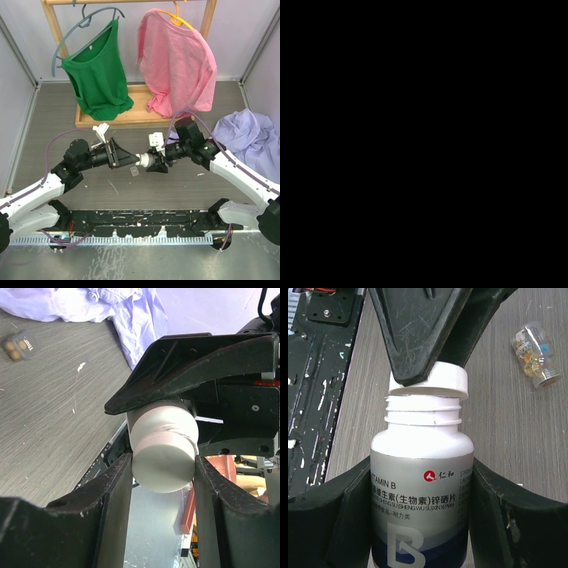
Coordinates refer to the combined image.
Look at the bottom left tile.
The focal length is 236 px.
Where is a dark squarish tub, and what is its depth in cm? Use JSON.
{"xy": [19, 346], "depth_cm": 29.0}
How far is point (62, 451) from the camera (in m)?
0.359
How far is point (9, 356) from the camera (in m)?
0.296
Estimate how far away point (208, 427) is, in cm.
21.3
